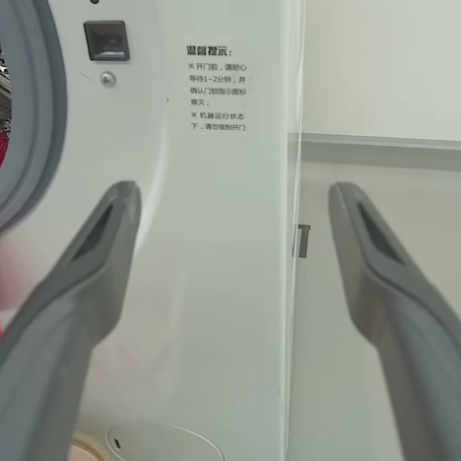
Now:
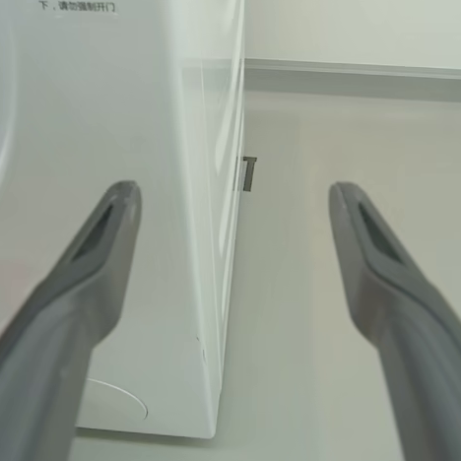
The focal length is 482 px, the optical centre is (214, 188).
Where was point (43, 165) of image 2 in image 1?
[172, 238]
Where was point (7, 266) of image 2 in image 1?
[125, 318]
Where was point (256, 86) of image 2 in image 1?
[312, 158]
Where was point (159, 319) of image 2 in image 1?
[247, 370]
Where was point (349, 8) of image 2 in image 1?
[396, 89]
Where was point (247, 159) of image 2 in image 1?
[302, 226]
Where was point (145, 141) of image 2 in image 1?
[255, 221]
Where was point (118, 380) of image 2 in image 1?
[202, 427]
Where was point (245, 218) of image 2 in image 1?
[302, 282]
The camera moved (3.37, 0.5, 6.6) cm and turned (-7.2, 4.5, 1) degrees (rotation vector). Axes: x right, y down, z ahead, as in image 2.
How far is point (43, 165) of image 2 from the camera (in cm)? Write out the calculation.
Match in image 1: (172, 238)
Lens distortion: small
Corrected for the turn = (172, 238) rotated by (7.2, -4.5, -1) degrees = (134, 178)
Shift in x = 134 - 43 = 91 px
Pixels from centre = 134 - 214 = -80 px
Depth = (focal length * move right - pixels from centre * move ahead) / shift = (482 * 3.37 - (-80) * 6.6) / 91 = (1624.34 - (-528)) / 91 = 2152.34 / 91 = 23.7 cm
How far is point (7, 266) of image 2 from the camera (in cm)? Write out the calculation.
Match in image 1: (125, 318)
Lens distortion: small
Corrected for the turn = (125, 318) rotated by (7.2, -4.5, -1) degrees = (90, 258)
Shift in x = 90 - 7 = 83 px
Pixels from centre = 90 - 214 = -124 px
Depth = (focal length * move right - pixels from centre * move ahead) / shift = (482 * 3.37 - (-124) * 6.6) / 83 = (1624.34 - (-818.4)) / 83 = 2442.74 / 83 = 29.4 cm
